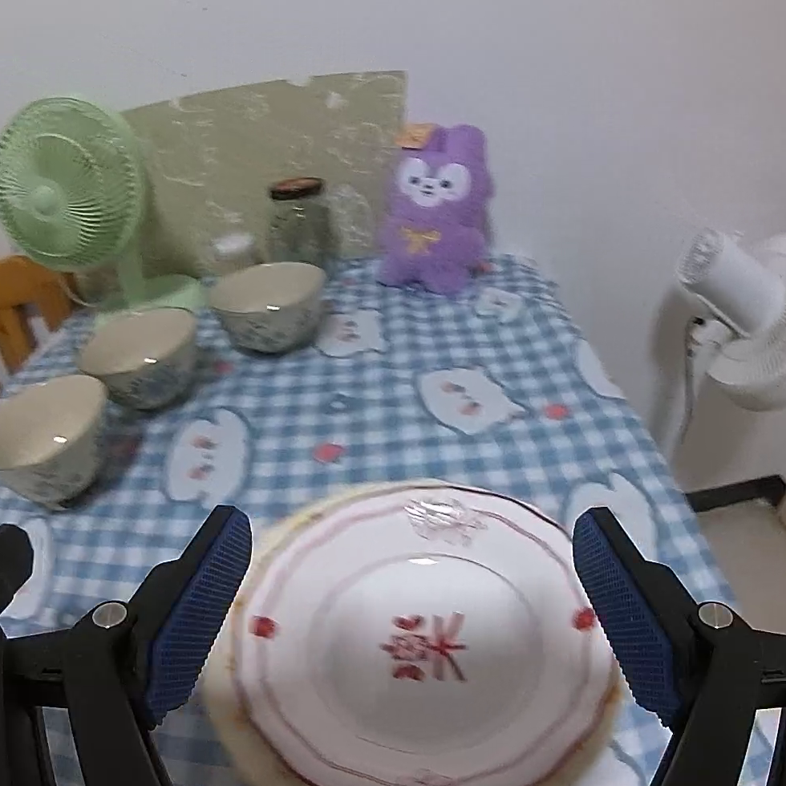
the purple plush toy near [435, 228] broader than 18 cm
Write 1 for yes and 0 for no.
0
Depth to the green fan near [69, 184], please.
approx. 39 cm
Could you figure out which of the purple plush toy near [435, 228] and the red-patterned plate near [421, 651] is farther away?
the purple plush toy
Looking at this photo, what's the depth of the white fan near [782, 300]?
approx. 55 cm
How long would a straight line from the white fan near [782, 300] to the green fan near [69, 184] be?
approx. 90 cm
